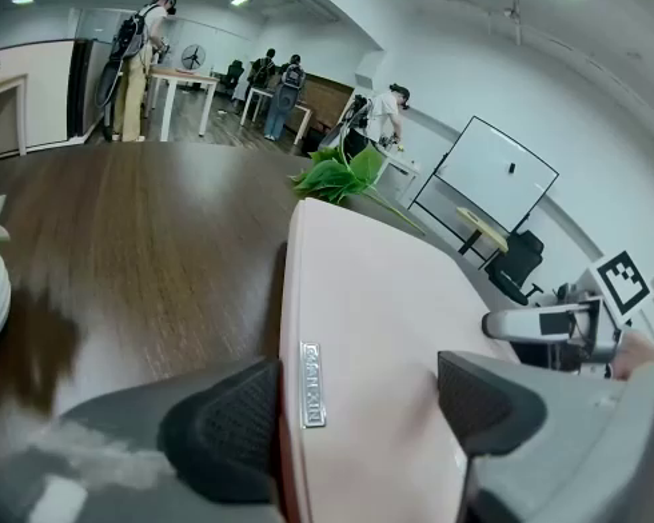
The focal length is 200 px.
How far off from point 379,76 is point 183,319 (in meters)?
3.648

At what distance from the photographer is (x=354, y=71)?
262.2 centimetres

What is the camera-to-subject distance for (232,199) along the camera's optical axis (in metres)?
0.223

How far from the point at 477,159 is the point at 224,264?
8.728 ft

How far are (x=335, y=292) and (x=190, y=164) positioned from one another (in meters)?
0.282

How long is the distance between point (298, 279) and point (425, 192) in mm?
2821

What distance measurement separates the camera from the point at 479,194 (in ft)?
6.031

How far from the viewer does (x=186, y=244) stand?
0.154 m

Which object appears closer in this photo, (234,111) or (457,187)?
(457,187)

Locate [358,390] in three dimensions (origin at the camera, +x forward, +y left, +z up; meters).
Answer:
(0.074, -0.012, -0.053)

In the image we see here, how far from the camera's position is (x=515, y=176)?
4.943ft

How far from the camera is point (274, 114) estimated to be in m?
2.797

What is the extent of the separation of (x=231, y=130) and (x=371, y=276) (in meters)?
3.778

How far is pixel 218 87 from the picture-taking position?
4.514 m

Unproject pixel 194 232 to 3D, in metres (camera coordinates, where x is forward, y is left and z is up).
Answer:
(0.165, 0.118, 0.024)

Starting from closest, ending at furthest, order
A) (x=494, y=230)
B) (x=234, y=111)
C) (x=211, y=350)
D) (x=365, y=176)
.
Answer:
1. (x=211, y=350)
2. (x=365, y=176)
3. (x=494, y=230)
4. (x=234, y=111)

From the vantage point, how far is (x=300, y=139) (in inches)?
143.91

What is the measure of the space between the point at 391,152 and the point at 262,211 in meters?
2.798

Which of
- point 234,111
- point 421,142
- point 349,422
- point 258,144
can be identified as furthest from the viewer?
point 234,111

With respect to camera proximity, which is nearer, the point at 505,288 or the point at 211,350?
the point at 211,350

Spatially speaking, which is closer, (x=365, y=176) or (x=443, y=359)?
(x=443, y=359)

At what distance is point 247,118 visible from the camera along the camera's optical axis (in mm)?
3735

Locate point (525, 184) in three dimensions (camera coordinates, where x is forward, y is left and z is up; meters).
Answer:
(1.456, -2.094, 0.831)
